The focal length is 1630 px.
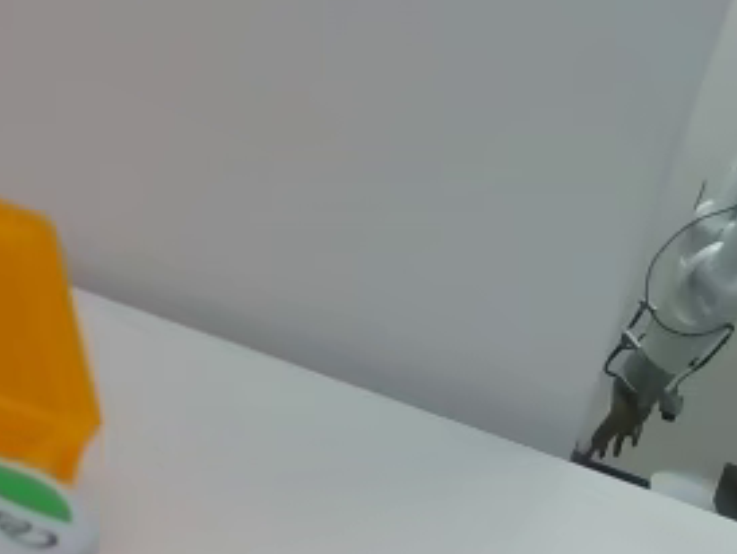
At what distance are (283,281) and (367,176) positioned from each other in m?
0.07

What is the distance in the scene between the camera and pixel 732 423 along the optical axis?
9.342ft

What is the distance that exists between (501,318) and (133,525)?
294mm

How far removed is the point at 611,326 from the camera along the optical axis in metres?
0.86

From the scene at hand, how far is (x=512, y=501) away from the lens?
2.478ft

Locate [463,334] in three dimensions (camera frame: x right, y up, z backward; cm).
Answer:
(5.0, -3.1, -86.5)

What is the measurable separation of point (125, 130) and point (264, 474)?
0.801 feet

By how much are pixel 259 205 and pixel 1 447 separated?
0.34m

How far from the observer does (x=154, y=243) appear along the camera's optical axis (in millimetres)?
878

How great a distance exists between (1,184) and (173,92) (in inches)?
4.26

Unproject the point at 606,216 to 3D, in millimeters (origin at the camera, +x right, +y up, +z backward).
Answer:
(123, 31, -840)

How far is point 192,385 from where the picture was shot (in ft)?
2.55

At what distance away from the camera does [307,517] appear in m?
0.68

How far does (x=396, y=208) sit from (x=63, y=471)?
35.5 cm

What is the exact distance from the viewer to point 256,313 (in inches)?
34.54

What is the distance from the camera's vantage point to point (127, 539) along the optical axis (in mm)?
612

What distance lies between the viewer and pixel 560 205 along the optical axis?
842 millimetres

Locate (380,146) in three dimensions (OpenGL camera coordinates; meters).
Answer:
(0.006, 0.068, -0.847)
